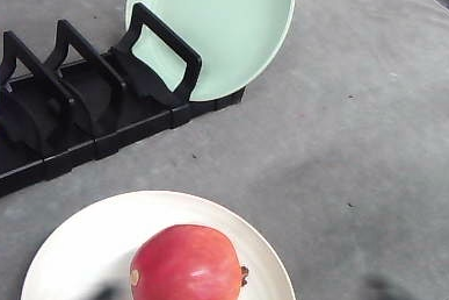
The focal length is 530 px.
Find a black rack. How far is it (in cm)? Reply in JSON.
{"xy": [63, 115], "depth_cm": 44.3}
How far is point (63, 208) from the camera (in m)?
0.45
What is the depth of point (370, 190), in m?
0.57
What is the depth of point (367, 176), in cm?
58.0
